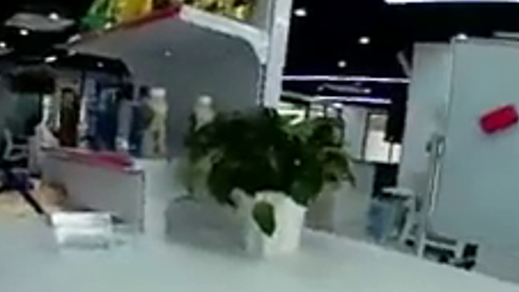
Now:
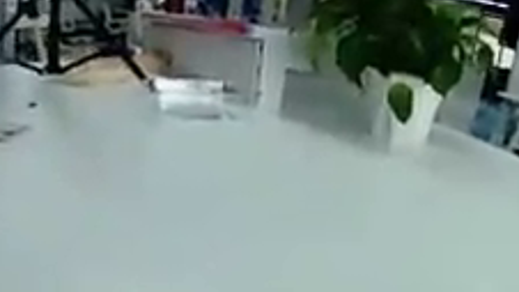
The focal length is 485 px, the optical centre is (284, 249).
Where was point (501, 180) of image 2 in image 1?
[361, 275]
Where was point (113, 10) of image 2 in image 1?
[14, 136]
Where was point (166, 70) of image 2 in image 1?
[61, 202]
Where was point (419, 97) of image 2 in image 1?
[280, 211]
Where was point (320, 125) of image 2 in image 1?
[199, 244]
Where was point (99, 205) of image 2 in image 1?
out of view
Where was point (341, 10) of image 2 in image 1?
[208, 140]
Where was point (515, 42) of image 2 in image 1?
[400, 136]
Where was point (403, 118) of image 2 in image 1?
[268, 232]
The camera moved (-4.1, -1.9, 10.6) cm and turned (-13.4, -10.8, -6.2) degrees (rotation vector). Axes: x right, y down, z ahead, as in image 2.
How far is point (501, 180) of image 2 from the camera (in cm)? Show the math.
Same point in image 1: (361, 275)
Lens distortion: too large to triangulate
Estimated depth ≈ 77.3 cm
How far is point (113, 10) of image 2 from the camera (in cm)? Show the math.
Same point in image 1: (14, 136)
Lens distortion: too large to triangulate
Estimated depth ≈ 557.2 cm
